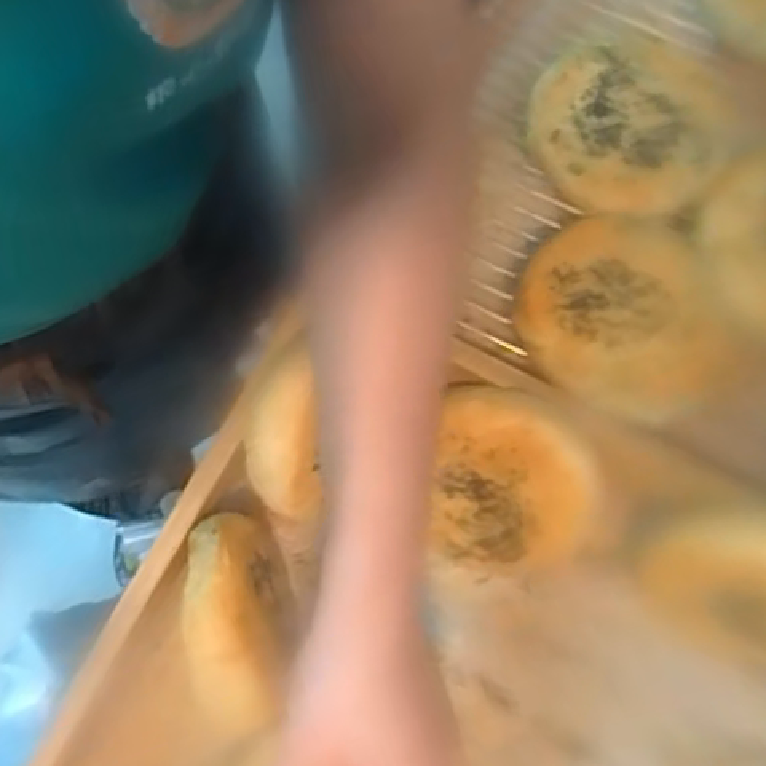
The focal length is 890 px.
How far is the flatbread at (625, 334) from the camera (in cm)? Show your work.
Endpoints: (517, 336), (733, 336)
True size ≈ 11.8 cm
Apparent size = 733 - 517 = 216 px
Distance = focal length × true size / apparent size = 890 × 11.8 / 216 = 48.6 cm
